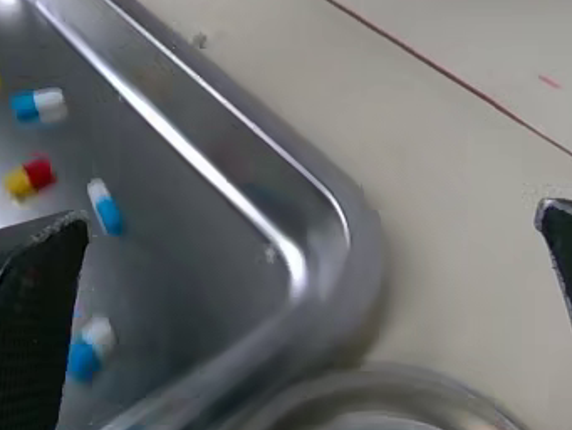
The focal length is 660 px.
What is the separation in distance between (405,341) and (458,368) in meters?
0.02

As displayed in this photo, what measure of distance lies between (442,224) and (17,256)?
0.18 meters

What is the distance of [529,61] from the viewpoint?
295 millimetres

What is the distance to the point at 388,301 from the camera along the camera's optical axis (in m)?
0.22

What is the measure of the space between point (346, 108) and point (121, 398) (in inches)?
5.79

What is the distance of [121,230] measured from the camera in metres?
0.24

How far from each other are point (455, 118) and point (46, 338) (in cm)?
22.2

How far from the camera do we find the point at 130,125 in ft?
0.91

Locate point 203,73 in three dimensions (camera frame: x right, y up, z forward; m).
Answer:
(-0.034, 0.058, 0.265)

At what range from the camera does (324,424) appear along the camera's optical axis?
187 millimetres

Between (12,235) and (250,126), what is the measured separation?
0.17m

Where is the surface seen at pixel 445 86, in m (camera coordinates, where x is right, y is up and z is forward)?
(0.069, 0.056, 0.285)

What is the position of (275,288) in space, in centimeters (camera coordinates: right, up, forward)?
(-0.4, -2.4, 22.3)

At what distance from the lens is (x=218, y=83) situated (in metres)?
0.26

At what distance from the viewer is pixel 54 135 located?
0.900 ft

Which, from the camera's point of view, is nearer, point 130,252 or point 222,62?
point 130,252

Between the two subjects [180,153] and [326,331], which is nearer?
[326,331]

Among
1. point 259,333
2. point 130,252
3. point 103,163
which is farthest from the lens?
point 103,163

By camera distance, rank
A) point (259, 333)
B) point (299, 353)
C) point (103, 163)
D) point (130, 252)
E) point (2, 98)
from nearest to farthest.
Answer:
point (299, 353) < point (259, 333) < point (130, 252) < point (103, 163) < point (2, 98)

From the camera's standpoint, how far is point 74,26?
0.32 meters

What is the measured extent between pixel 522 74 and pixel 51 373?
10.21 inches

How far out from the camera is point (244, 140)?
0.25 meters

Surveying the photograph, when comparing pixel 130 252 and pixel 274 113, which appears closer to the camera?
pixel 130 252
